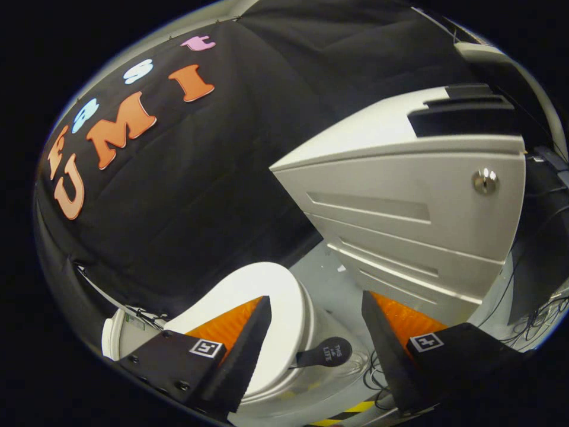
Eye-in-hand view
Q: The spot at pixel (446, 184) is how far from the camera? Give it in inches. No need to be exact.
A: Approximately 5 inches.
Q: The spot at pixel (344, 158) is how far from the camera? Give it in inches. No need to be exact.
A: Approximately 8 inches.
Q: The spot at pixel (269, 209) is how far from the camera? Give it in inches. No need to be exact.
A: Approximately 43 inches.
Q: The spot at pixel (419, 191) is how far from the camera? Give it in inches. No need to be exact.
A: Approximately 6 inches.
